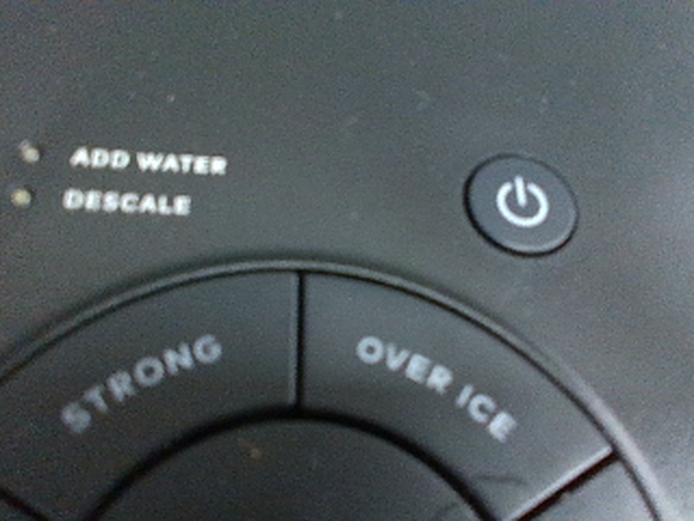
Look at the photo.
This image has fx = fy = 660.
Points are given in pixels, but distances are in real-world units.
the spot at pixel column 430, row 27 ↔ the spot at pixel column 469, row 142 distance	1.6 centimeters.
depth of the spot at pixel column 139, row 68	7.1 centimeters.
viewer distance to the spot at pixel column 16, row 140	6.6 centimeters.
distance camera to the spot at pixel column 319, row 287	6.3 centimeters.
